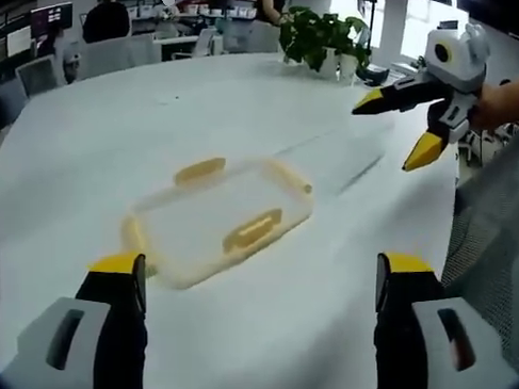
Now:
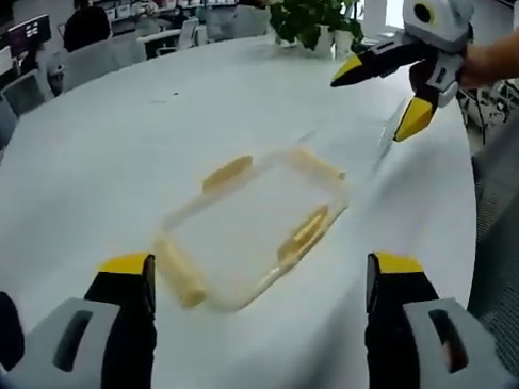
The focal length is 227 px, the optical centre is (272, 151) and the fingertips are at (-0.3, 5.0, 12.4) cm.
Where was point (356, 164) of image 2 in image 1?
[327, 179]
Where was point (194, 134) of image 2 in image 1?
[185, 136]
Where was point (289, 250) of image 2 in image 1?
[234, 244]
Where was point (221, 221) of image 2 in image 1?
[185, 211]
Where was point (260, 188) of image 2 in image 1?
[231, 188]
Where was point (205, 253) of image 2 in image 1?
[166, 236]
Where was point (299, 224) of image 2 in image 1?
[247, 222]
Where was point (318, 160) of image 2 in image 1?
[286, 170]
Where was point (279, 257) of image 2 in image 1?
[225, 248]
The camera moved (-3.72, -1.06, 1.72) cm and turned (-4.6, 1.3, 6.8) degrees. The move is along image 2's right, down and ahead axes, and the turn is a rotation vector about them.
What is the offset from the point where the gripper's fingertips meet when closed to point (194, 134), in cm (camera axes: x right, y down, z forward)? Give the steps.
Same point in image 1: (185, 136)
Lens distortion: too large to triangulate
Estimated depth ≈ 32.8 cm
Right of the camera ≈ -11.7 cm
Down from the camera ≈ -2.5 cm
Offset = (right, down, depth) - fingertips = (-11.7, -2.5, 32.8) - (-0.3, 5.0, 12.4) = (-11.4, -7.5, 20.4) cm
Between the fingers? no
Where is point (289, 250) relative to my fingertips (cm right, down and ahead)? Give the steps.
Same point in image 1: (234, 244)
Lens distortion: small
With the camera's turn undone = (234, 244) rotated by (4.6, -1.3, -6.8) degrees = (240, 228)
Parallax in x = 240 - 289 = -49 px
Pixels from centre = 240 - 272 = -32 px
Depth = (focal length · move right - pixels from centre · move ahead) / parallax = (227 · (-3.72) - (-32) · 1.72) / (-49) = (-844.44 - (-55.04)) / (-49) = -789.4 / (-49) = 16.1 cm
Right of the camera ≈ 1.3 cm
Down from the camera ≈ 7.6 cm
Offset = (right, down, depth) - fingertips = (1.3, 7.6, 16.1) - (-0.3, 5.0, 12.4) = (1.6, 2.6, 3.7) cm
Between the fingers? no
